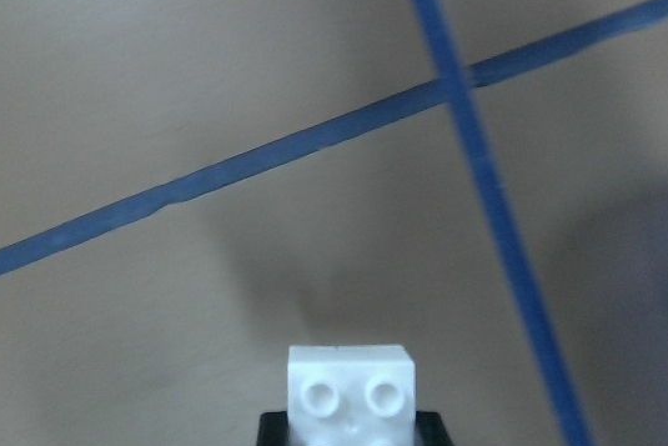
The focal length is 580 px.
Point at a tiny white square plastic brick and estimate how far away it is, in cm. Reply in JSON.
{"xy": [350, 392], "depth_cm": 15.0}
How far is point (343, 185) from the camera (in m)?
0.23
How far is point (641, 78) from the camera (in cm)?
22.6
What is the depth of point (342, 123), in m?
0.23
